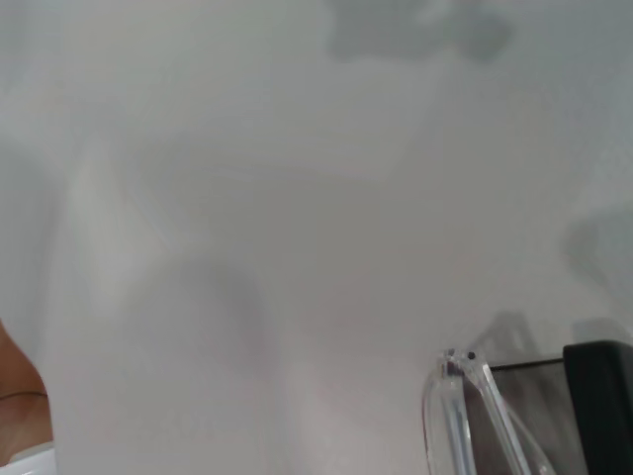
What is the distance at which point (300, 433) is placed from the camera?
0.915 feet

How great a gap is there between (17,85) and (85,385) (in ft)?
0.61

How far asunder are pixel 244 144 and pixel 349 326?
11.5 centimetres

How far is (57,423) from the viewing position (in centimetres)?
29.7

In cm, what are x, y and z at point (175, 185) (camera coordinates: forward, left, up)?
(32.6, 8.0, 3.0)

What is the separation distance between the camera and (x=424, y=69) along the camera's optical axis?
0.33 meters

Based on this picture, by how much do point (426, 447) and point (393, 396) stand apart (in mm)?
26

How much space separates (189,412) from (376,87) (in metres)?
0.19

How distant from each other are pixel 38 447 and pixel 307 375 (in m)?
0.14

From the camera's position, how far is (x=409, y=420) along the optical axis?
0.27m

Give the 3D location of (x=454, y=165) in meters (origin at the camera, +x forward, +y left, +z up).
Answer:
(0.307, -0.067, 0.038)

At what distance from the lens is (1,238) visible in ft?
1.09

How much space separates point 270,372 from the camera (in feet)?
0.95

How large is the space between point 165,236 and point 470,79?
182 mm

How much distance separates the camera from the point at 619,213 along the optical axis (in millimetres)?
288

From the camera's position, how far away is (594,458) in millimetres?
196

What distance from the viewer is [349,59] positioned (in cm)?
33.4

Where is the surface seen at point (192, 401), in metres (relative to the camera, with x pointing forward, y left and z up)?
(0.290, 0.063, -0.078)

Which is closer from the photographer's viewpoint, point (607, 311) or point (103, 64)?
point (607, 311)
